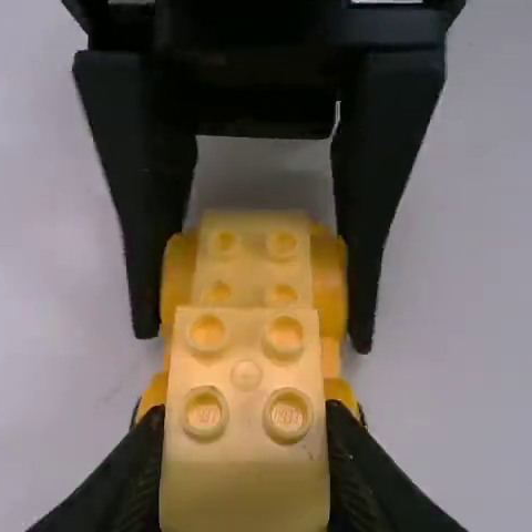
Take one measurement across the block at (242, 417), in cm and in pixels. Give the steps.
Physical size ≈ 3.2 cm
Edge pixels: (166, 417), (324, 417)
Size in pixels = 324 - 166 = 158 px
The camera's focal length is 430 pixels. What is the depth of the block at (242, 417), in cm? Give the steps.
Distance = focal length · physical size / size in pixels = 430 · 3.2 / 158 = 8.7 cm
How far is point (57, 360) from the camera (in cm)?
15.0
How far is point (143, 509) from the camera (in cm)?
7.0
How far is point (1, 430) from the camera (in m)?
0.139
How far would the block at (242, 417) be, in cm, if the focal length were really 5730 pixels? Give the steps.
Distance = focal length · physical size / size in pixels = 5730 · 3.2 / 158 = 116.1 cm
